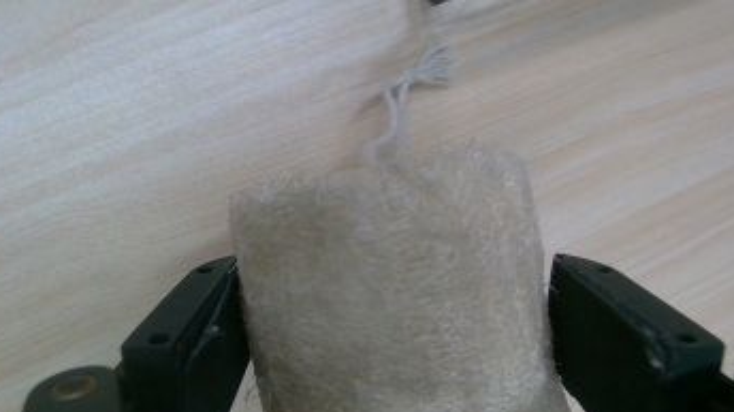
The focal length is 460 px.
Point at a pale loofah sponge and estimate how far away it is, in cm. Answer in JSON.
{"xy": [389, 257], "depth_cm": 7.6}
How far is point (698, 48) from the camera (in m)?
0.183
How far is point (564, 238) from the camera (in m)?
0.184
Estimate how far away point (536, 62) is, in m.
0.166
